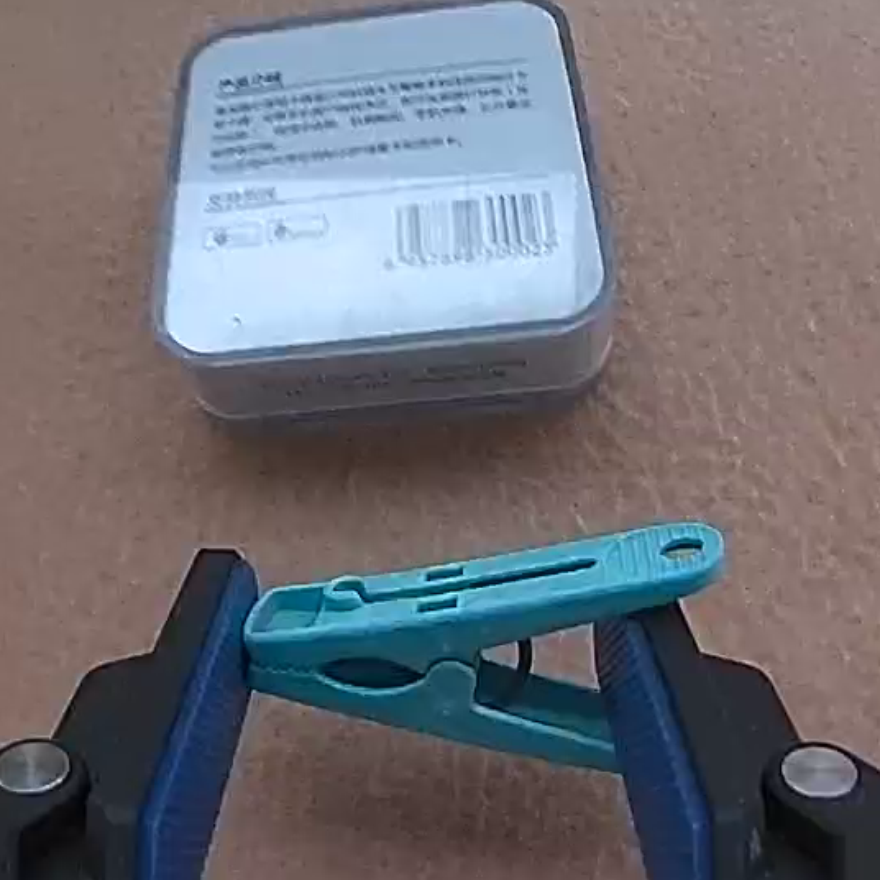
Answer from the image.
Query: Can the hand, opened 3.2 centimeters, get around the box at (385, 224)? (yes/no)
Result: No
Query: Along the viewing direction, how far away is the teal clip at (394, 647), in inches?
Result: Roughly 4 inches
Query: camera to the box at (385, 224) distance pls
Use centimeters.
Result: Roughly 15 centimeters
